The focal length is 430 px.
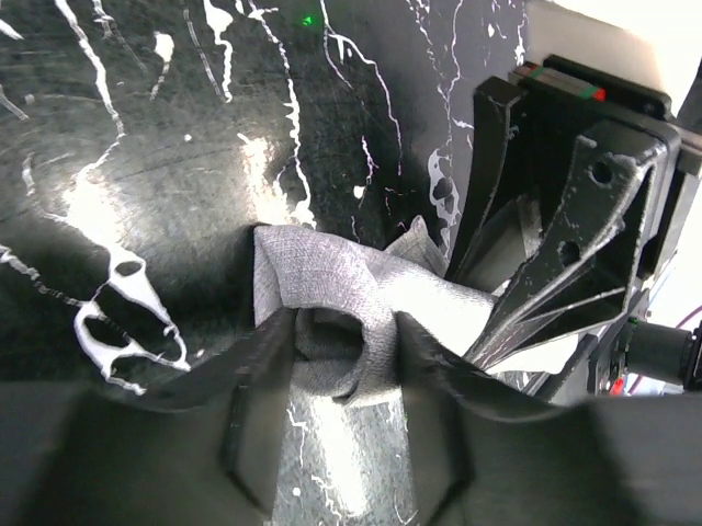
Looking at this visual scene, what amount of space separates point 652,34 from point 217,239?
0.143 metres

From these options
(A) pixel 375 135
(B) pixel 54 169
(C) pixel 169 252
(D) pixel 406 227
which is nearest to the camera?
(B) pixel 54 169

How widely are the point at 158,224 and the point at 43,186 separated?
3.0 centimetres

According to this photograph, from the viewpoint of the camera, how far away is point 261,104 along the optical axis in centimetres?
14.8

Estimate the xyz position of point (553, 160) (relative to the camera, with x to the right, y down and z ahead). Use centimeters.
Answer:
(7.9, -4.2, 16.6)

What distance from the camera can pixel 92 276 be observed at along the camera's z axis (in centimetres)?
11.9

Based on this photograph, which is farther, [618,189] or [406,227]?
[406,227]

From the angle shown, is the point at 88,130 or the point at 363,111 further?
the point at 363,111

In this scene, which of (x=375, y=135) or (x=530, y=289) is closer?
(x=530, y=289)

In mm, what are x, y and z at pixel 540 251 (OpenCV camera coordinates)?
(71, -6, 161)

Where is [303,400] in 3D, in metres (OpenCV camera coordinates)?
(-0.021, 0.056, 0.180)

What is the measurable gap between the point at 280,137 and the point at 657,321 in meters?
0.725

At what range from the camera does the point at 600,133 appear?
0.129 m

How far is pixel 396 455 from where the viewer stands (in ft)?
0.761

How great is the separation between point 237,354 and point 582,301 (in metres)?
0.145

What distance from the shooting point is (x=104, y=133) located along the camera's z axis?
117mm

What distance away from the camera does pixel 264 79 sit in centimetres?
14.8

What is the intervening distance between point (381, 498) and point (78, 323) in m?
0.179

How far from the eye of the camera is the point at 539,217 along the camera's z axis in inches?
7.75

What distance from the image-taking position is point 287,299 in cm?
14.4

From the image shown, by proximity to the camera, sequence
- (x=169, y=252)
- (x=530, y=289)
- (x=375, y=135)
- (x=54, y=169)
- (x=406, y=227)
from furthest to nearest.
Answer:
(x=406, y=227), (x=375, y=135), (x=530, y=289), (x=169, y=252), (x=54, y=169)

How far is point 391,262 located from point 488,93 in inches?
2.88

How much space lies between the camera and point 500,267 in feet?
0.688
